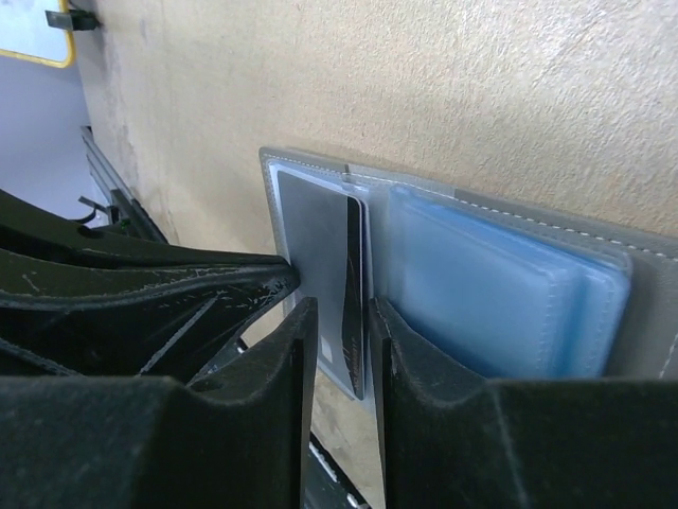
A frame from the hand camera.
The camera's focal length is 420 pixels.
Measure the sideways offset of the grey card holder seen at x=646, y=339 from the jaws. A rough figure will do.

Right: 6 cm.

